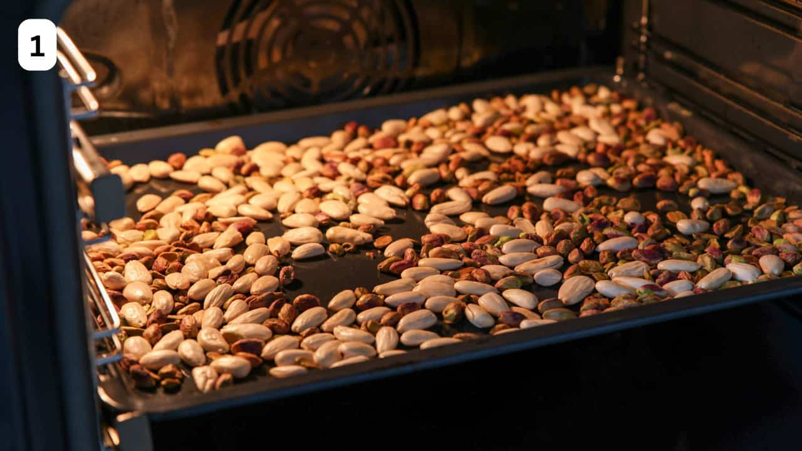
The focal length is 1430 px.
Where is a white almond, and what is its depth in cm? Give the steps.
Pixel: (245, 331)
Endpoints: (220, 331), (272, 332)
Size in the image = √((272 - 220)² + (332 - 331)²) = 52 px
Actual size ≈ 2.3 cm
Distance = focal length × actual size / size in the image = 1430 × 2.3 / 52 = 63.2 cm
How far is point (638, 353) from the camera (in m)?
0.63
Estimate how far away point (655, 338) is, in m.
0.63
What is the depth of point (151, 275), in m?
0.68
